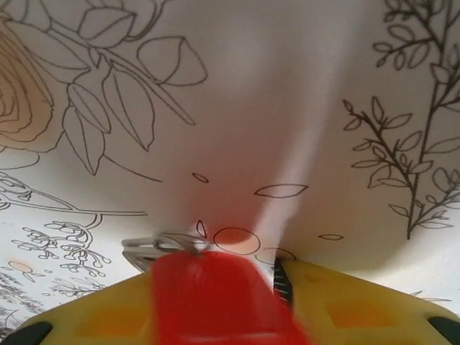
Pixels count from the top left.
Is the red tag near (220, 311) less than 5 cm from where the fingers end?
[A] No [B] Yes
B
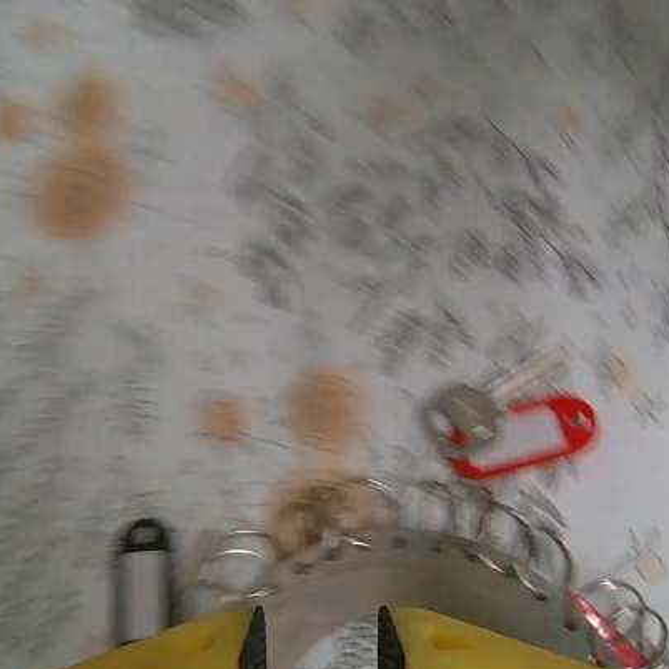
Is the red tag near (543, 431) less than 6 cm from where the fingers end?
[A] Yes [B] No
B
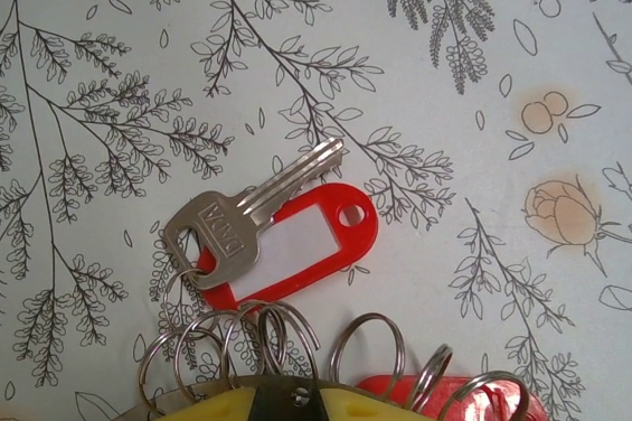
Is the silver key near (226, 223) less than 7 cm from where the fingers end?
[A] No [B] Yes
B
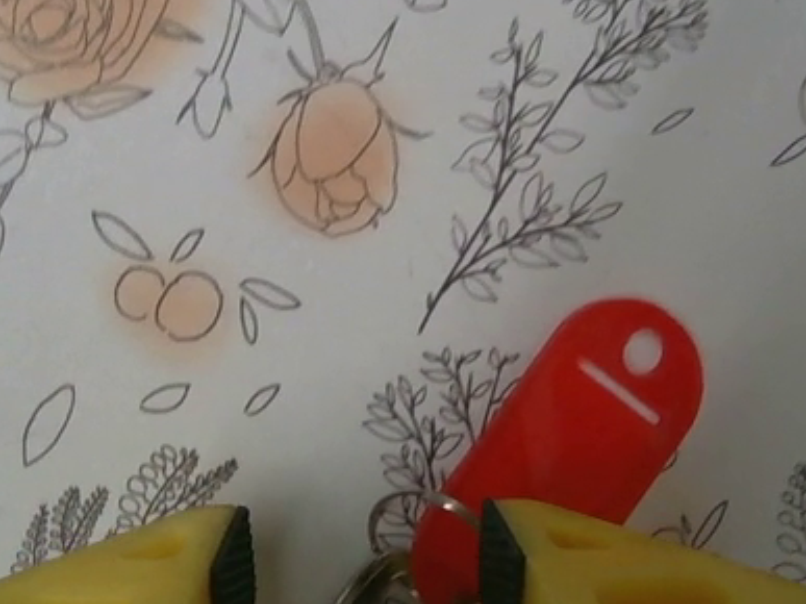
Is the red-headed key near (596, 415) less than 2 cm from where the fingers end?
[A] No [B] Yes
A
